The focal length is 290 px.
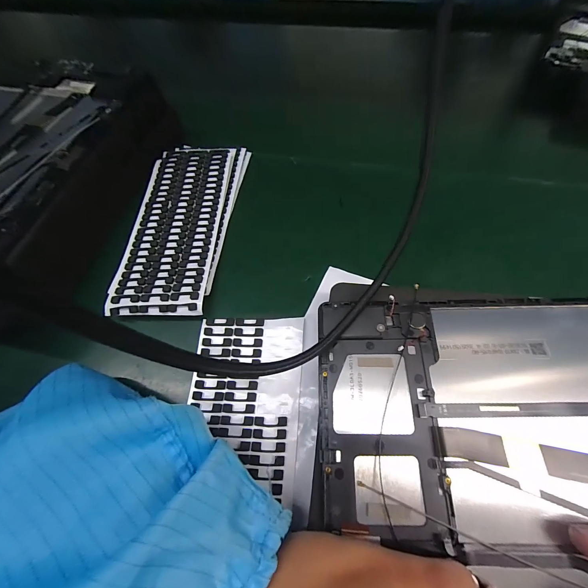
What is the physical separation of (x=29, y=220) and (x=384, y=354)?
0.796 feet

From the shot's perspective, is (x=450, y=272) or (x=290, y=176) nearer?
(x=450, y=272)

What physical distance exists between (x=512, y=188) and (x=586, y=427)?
0.694 feet

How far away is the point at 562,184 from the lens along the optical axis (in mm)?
253

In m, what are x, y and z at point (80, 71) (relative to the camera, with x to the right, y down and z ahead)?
(-0.184, -0.194, 0.270)

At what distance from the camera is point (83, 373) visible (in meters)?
0.162

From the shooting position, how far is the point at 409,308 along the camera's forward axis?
17.3cm

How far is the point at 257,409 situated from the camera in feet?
0.593

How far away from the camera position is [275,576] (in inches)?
4.25

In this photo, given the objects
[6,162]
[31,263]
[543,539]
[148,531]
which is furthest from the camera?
[6,162]

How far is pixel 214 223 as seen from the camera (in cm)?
24.2

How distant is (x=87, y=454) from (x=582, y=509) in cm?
21.7

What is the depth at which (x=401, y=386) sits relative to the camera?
0.156m

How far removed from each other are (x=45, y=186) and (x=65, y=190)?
0.010m

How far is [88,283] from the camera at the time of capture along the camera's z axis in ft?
0.793

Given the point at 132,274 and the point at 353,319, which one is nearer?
the point at 353,319

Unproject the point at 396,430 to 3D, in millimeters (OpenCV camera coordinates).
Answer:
(53, 70, 146)

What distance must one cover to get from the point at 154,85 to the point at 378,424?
0.339m

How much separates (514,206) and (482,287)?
0.099m

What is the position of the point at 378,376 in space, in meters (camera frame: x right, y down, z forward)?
(0.048, 0.046, 0.160)

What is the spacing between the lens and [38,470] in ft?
0.384

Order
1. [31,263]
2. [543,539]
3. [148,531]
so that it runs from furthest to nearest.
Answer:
[31,263] > [543,539] > [148,531]

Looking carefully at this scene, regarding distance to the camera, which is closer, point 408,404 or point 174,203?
point 408,404
